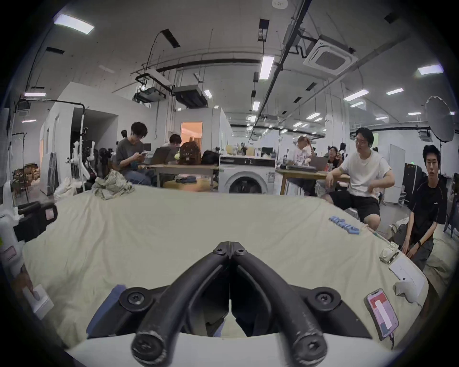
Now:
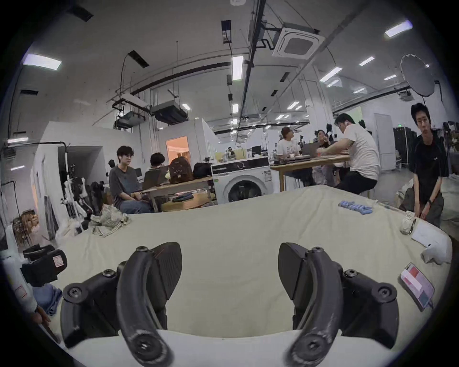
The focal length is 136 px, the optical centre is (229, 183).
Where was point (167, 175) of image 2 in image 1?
[176, 156]
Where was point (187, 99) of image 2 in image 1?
[210, 86]
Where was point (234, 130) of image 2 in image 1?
[250, 127]
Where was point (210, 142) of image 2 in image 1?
[224, 133]
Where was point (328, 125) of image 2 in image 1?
[342, 144]
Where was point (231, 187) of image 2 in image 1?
[234, 180]
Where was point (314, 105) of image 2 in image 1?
[334, 121]
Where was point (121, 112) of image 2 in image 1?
[143, 86]
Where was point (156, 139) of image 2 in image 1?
[172, 119]
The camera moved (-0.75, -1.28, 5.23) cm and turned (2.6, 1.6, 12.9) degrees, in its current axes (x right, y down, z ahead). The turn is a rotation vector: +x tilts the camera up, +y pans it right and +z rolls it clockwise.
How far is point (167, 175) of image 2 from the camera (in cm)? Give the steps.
Same point in image 1: (176, 156)
Lens distortion: small
With the camera's turn undone = (176, 156) rotated by (-2.6, -1.6, -12.9) degrees = (168, 175)
Disparity in x = 168 − 167 = 1 px, too small to triangulate
Estimated depth ≈ 129.5 cm
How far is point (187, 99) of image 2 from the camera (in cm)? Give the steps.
Same point in image 1: (210, 86)
Lens distortion: too large to triangulate
Estimated depth ≈ 590.4 cm
